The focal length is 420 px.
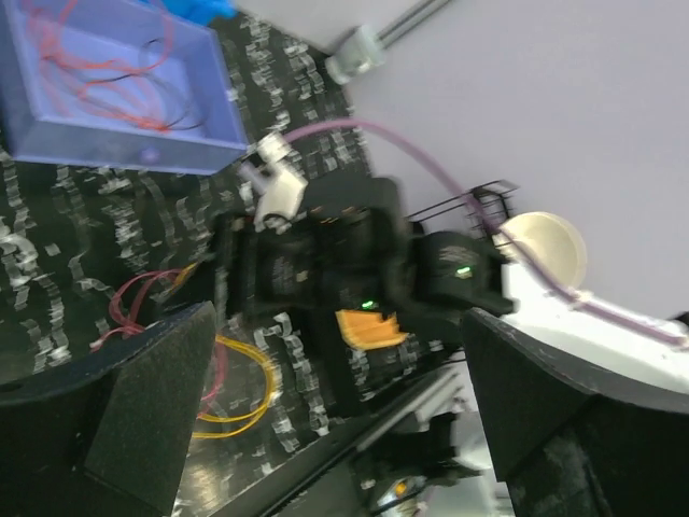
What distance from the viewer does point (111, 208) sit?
1.440 feet

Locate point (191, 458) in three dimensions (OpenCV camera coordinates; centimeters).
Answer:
(-15.7, 19.9, 42.3)

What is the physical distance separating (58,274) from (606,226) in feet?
2.633

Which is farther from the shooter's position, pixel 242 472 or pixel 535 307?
pixel 242 472

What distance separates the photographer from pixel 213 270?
13.77 inches

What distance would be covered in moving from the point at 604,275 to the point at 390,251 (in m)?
0.611

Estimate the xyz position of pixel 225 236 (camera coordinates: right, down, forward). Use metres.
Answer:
(-0.098, -0.021, 0.343)

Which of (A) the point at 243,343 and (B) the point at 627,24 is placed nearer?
(A) the point at 243,343

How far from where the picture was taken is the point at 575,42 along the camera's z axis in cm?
72.7

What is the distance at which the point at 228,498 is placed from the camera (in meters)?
0.441

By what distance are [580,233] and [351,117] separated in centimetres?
51.7

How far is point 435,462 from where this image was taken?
1.882 ft

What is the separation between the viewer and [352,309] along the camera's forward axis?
343 mm

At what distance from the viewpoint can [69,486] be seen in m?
0.072

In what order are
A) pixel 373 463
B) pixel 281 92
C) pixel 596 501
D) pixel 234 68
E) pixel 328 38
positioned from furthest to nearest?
pixel 328 38 → pixel 281 92 → pixel 234 68 → pixel 373 463 → pixel 596 501

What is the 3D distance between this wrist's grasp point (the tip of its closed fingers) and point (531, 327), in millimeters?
218

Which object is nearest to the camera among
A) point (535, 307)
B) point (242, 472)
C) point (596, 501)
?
point (596, 501)

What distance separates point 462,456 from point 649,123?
606 mm

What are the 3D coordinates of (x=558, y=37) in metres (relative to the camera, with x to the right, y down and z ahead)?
(0.379, -0.402, 0.741)

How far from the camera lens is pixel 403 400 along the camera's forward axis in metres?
0.733

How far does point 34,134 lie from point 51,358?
0.193m

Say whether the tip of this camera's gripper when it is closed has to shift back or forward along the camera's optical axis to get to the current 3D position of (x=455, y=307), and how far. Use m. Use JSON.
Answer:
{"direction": "forward", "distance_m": 0.157}

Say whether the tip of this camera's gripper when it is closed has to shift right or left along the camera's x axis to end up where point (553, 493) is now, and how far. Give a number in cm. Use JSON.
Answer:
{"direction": "right", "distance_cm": 4.4}

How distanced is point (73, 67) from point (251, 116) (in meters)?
0.256

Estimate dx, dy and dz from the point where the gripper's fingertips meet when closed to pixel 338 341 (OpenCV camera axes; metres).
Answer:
(-0.008, 0.086, 0.409)

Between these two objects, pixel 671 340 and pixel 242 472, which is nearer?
pixel 671 340

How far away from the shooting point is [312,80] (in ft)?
2.760
